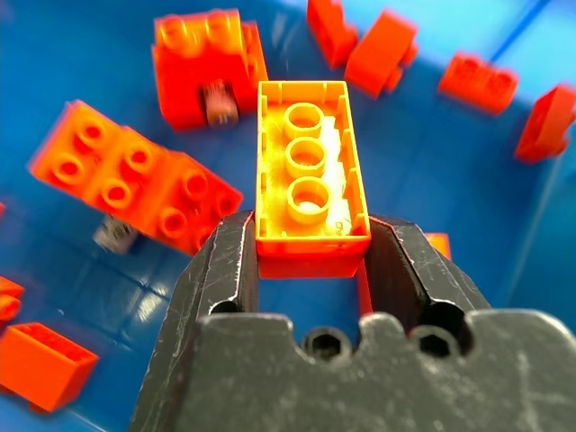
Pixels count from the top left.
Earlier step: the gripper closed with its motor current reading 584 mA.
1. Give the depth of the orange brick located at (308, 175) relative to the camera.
10.3cm.
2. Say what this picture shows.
A dark gripper holds a toy building brick with its hollow underside facing the camera, above a blue surface with more red and orange bricks scattered around.
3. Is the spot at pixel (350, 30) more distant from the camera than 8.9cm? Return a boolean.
True
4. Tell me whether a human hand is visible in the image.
No, none is visible.
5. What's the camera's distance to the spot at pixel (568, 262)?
14.9cm.
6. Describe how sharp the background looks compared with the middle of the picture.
The background looks blurrier than the middle of the picture.
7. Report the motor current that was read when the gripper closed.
The motor current reading was 584 mA.
